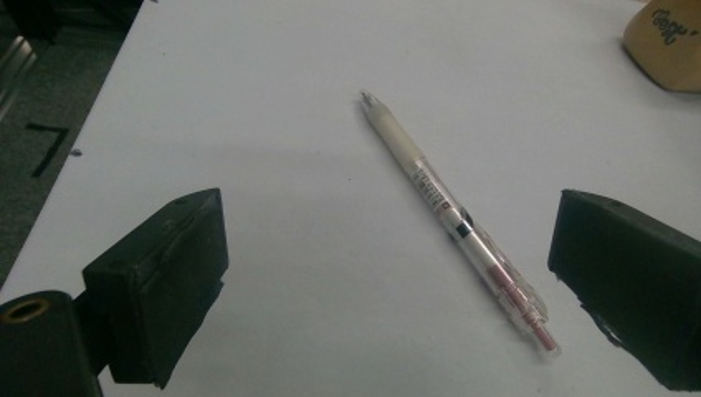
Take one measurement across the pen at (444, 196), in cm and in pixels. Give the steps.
Real span: about 14.9 cm
Opposite edges: (371, 94), (558, 355)
Span in the image = sqrt((558 - 371)^2 + (355 - 94)^2) = 321 px
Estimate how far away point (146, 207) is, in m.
0.144
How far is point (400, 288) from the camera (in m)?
0.145
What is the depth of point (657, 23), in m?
0.271
